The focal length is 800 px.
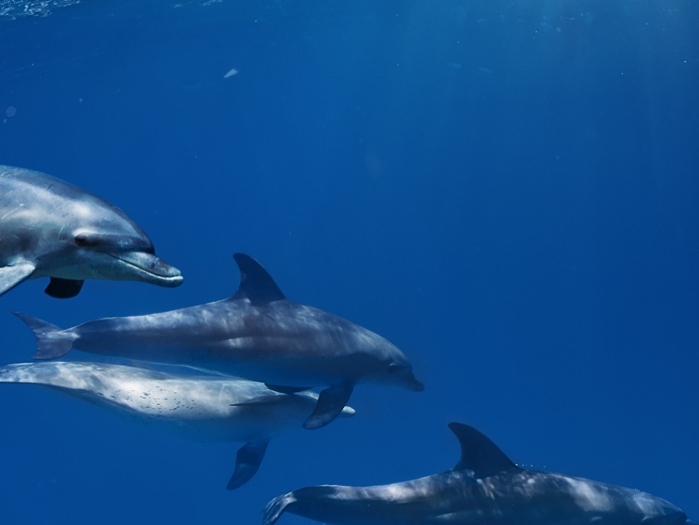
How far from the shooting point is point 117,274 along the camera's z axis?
11.8ft

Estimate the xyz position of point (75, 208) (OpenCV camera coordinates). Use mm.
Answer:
(-1288, -255, 3716)

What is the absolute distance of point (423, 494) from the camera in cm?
877

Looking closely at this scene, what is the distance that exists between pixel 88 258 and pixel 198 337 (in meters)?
5.21

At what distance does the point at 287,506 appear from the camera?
8.39m

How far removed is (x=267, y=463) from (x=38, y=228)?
26686 mm

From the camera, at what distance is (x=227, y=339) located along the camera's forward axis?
348 inches

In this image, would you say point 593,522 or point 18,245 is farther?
point 593,522

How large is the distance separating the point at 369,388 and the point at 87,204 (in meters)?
26.3

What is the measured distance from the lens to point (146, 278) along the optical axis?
349cm

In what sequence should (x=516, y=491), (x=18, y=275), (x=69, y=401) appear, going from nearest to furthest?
(x=18, y=275), (x=516, y=491), (x=69, y=401)

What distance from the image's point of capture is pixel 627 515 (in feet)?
30.7

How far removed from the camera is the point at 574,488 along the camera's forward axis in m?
9.19

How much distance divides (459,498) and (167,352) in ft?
11.6

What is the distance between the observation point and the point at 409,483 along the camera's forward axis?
8.93 metres

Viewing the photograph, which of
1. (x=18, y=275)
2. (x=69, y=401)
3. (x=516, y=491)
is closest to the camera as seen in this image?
(x=18, y=275)

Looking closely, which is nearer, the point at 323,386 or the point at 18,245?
the point at 18,245

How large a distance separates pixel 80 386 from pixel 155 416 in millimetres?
1089

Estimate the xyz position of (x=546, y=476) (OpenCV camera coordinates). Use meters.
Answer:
(2.20, 2.39, 9.18)

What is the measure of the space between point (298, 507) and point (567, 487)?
3.04 metres

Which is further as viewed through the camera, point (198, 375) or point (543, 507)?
point (198, 375)

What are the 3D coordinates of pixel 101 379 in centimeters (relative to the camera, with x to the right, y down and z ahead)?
(-338, 160, 1085)

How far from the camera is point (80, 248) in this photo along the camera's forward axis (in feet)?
11.9
